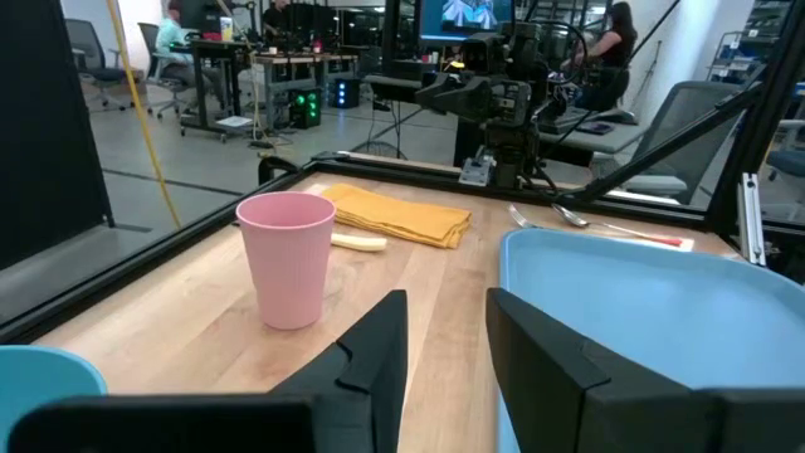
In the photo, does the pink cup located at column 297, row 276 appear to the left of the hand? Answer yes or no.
Yes
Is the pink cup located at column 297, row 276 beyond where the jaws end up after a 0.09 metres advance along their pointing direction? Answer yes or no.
Yes
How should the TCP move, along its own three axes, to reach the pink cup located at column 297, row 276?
0.103 metres left, then 0.098 metres down, then 0.214 metres forward
